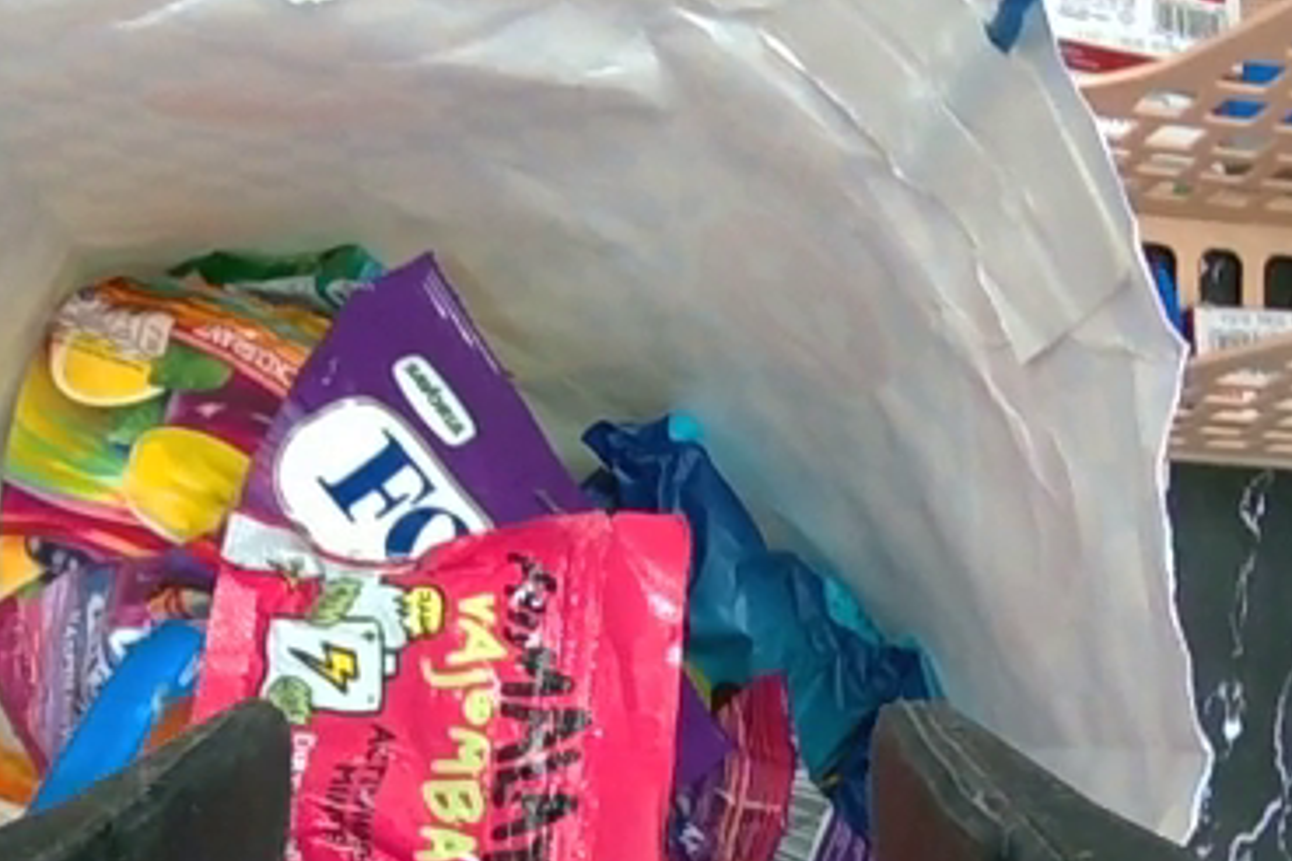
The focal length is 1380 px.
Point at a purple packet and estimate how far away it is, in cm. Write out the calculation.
Position in the image: (400, 449)
Opposite edges: (226, 556), (507, 377)
Apparent size = √((507 - 226)² + (556 - 377)²) = 333 px
Actual size ≈ 7.5 cm
Depth = focal length · actual size / apparent size = 1380 · 7.5 / 333 = 31.1 cm
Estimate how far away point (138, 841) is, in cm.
10.1
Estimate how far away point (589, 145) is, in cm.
27.6
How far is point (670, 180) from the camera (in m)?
0.279
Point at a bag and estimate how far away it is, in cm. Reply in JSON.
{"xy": [68, 5], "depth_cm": 20.8}
